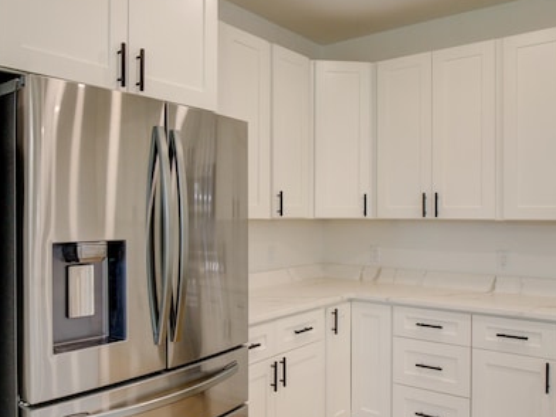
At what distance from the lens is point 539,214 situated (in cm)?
285

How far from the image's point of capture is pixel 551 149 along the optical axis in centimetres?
282

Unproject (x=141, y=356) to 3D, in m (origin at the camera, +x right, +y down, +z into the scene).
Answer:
(-0.43, 0.46, 1.61)

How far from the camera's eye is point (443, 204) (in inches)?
125

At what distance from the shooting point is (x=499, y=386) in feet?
8.84

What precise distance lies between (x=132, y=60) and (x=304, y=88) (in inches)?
63.5

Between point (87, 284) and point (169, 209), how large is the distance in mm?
350

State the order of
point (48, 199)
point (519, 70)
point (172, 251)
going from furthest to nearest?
point (519, 70) → point (172, 251) → point (48, 199)

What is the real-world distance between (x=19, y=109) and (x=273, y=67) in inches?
73.2

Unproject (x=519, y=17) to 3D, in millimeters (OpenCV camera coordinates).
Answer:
(1475, -1165, 3223)

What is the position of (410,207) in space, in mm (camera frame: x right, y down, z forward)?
(832, -4, 3287)

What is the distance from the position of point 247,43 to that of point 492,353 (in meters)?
2.09

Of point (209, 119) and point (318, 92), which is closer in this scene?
point (209, 119)

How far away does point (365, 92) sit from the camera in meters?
3.43

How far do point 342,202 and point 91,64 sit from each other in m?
2.02

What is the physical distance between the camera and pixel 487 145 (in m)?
3.02

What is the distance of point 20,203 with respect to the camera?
1382 mm

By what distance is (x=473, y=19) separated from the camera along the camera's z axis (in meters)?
3.39

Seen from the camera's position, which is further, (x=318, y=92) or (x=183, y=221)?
(x=318, y=92)

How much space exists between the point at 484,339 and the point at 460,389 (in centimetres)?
31

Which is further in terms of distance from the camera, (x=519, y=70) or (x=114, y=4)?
(x=519, y=70)

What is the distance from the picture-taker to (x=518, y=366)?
2.64 metres

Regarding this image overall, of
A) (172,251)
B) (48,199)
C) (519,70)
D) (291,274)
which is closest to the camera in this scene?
(48,199)
